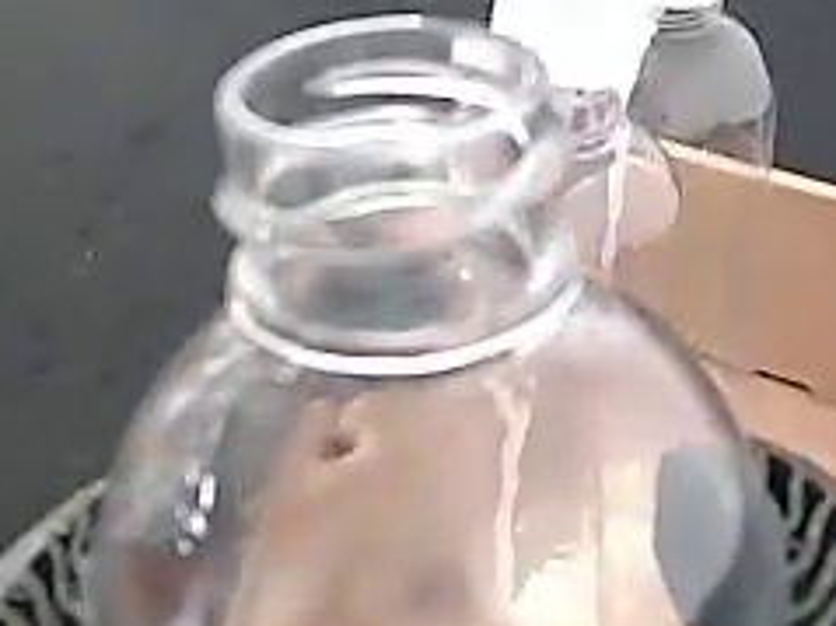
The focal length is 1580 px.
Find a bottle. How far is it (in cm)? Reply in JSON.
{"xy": [445, 575], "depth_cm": 10.5}
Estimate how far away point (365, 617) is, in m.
0.10
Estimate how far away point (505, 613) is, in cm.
10.5
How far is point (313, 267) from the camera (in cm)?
10.0
